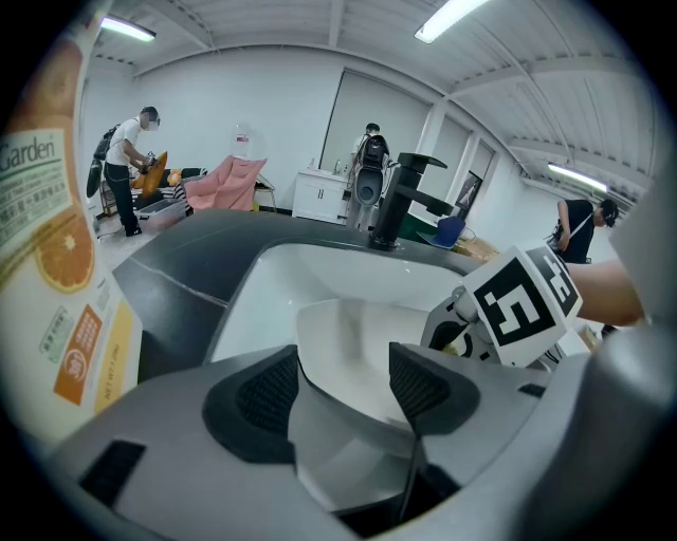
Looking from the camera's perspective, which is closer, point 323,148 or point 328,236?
point 328,236

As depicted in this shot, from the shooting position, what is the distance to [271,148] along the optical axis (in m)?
1.999

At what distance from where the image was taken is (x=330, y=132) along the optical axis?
2.083 m

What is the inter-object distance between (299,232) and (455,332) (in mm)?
285

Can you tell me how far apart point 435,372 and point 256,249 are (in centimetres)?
23.7

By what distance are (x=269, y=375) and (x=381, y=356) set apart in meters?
0.256

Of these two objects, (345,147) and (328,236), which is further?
(345,147)

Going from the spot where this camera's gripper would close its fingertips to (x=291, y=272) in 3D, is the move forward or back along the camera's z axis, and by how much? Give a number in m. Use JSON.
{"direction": "forward", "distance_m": 0.152}

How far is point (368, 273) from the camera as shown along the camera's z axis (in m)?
0.308

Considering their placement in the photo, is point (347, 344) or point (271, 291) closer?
point (271, 291)

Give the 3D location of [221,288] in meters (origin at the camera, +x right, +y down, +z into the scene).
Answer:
(-0.121, 0.021, 0.138)

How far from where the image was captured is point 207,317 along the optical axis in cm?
10.7

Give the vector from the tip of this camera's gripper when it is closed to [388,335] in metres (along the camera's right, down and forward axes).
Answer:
(0.087, 0.085, 0.194)

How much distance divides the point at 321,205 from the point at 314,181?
1.157 ft

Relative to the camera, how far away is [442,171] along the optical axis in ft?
8.354

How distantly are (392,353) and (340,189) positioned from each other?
2.327 m

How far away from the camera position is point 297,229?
293mm

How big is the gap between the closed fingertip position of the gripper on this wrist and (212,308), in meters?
0.123

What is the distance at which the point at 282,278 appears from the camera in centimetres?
24.9

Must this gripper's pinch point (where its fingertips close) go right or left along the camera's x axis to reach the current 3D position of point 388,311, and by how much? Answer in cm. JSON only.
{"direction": "right", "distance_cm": 9.4}

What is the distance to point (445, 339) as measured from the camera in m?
0.178

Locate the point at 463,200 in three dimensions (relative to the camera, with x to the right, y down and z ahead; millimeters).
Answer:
(2628, -1469, 2801)

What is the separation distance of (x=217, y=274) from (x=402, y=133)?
3.292 meters

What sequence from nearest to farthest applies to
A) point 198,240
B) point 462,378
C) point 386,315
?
point 462,378 → point 198,240 → point 386,315

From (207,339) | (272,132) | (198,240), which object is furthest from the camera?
(272,132)

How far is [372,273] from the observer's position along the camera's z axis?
1.016 ft

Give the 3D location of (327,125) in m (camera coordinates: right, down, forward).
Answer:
(-0.224, -2.186, 1.946)
